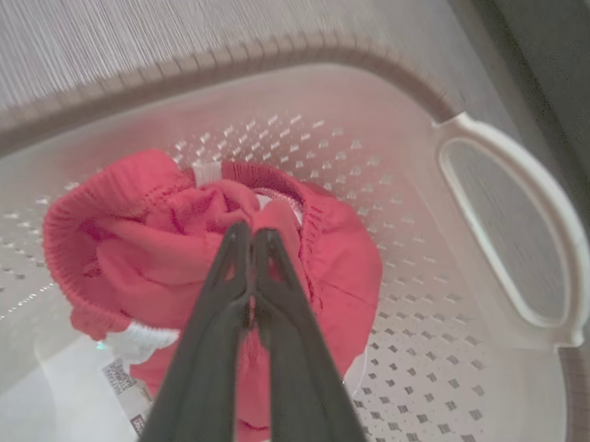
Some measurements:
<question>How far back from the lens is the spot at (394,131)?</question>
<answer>17.9 centimeters</answer>
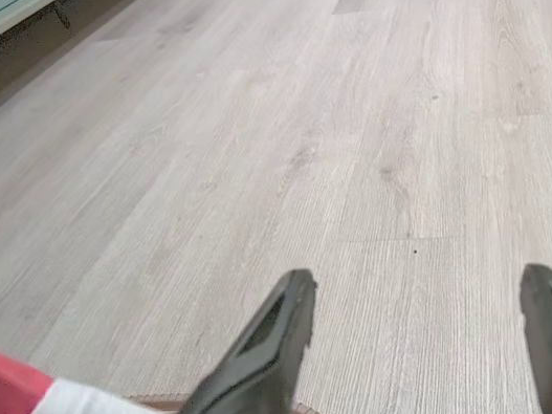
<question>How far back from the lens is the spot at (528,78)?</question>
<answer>93.9 centimeters</answer>
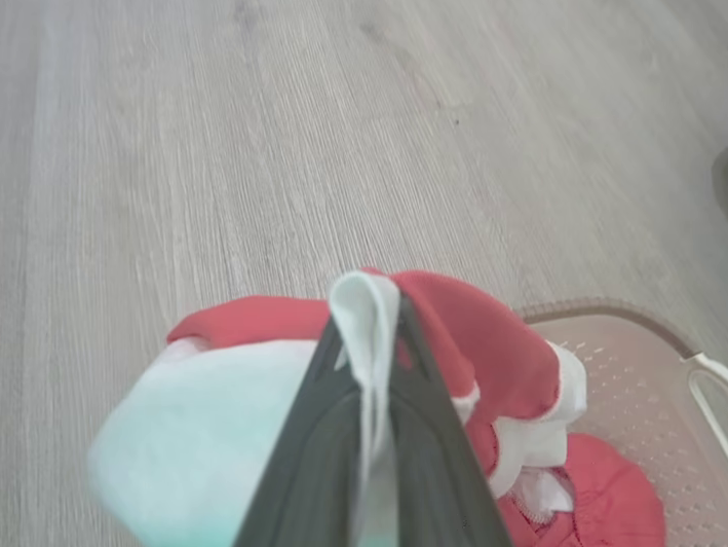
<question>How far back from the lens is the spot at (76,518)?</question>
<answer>40.6 centimeters</answer>
